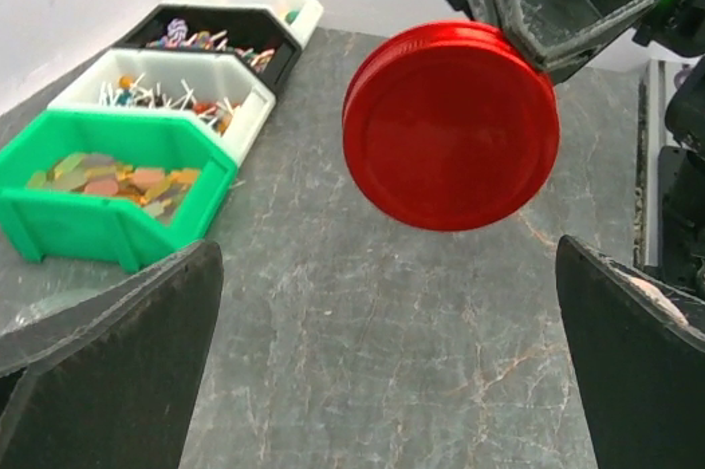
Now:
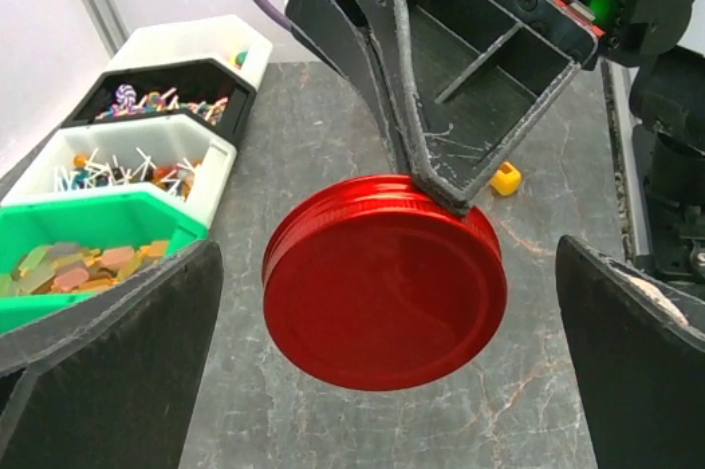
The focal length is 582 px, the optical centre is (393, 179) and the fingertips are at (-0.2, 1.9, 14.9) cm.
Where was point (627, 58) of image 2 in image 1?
[681, 44]
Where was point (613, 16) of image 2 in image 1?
out of view
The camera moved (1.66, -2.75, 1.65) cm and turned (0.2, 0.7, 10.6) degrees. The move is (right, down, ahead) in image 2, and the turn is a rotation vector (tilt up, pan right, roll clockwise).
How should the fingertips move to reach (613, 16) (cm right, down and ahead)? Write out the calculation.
Same point in image 1: out of view, so can't triangulate
Depth ≈ 28.3 cm
Right of the camera = (x - centre x) · depth / focal length = (613 - 393) · 28.3 / 582 = 10.7 cm
Down from the camera = (y - centre y) · depth / focal length = (16 - 179) · 28.3 / 582 = -7.9 cm
Offset = (right, down, depth) - fingertips = (10.7, -7.9, 28.3) - (-0.2, 1.9, 14.9) = (10.9, -9.8, 13.4) cm
Between the fingers? no
